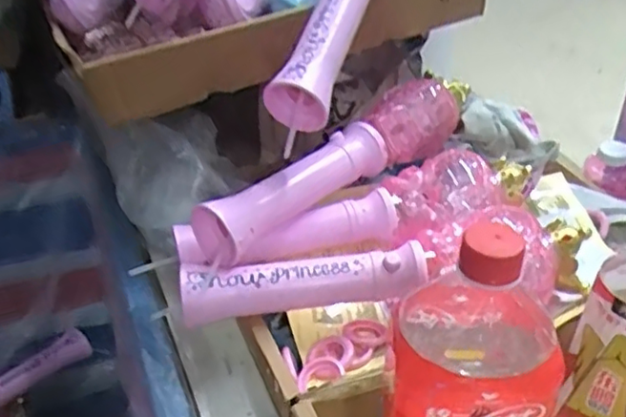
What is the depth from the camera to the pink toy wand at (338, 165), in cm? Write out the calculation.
Edge pixels: (200, 249), (454, 96)
True span across the line of sight ~ 26.2 cm
Apparent span = sqrt((454 - 200)**2 + (249 - 96)**2) = 297 px
Focal length ~ 670 px
Depth = focal length * true span / apparent span = 670 * 26.2 / 297 = 59.1 cm
